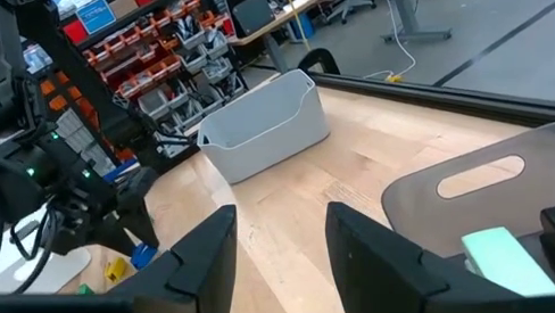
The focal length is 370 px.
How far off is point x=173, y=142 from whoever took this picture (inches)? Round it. 31
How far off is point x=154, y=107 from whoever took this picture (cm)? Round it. 229
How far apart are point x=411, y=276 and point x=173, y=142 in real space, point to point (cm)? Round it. 76
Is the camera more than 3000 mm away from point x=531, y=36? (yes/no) No
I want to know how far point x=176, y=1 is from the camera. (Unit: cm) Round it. 220
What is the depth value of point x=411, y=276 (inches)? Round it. 3
